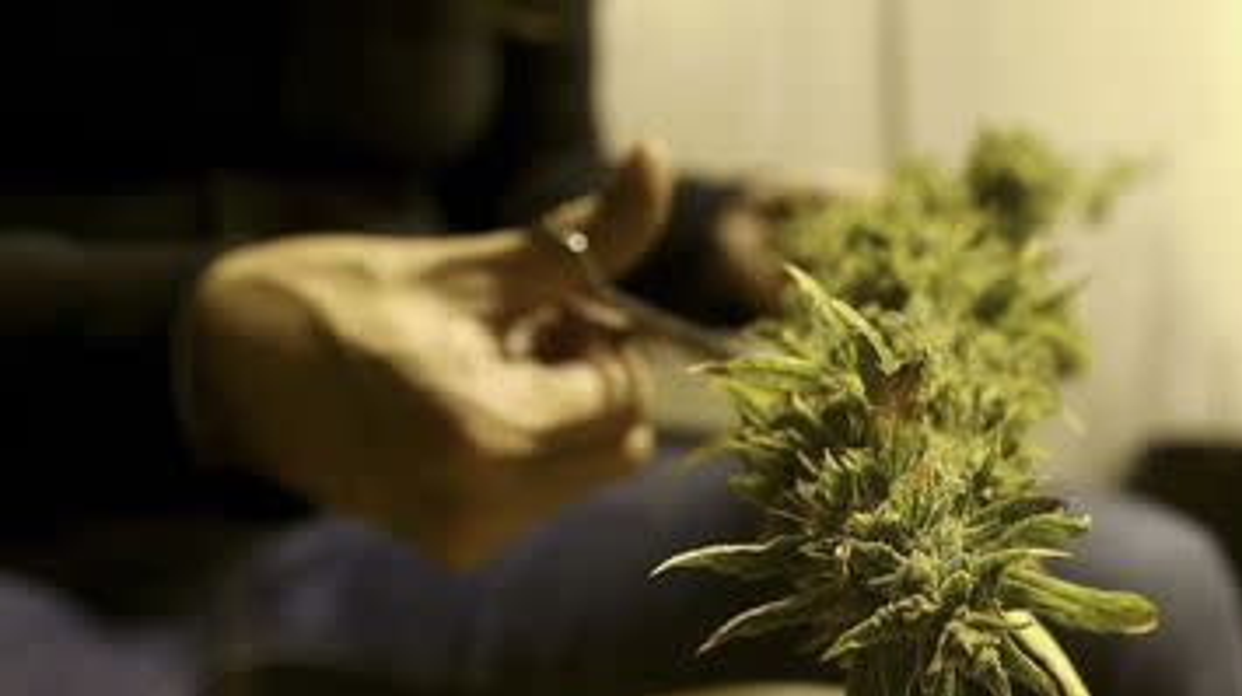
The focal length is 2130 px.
The Euclidean distance from the scissors @ (x=638, y=306) to the green plant trimming @ (x=921, y=449) measures 8.2 inches.
Measured from the camera, the closer of the green plant trimming @ (x=921, y=449) and the scissors @ (x=638, y=306) is the green plant trimming.
Along the camera's viewing axis, the point at (x=967, y=634) is 15.2 inches out.
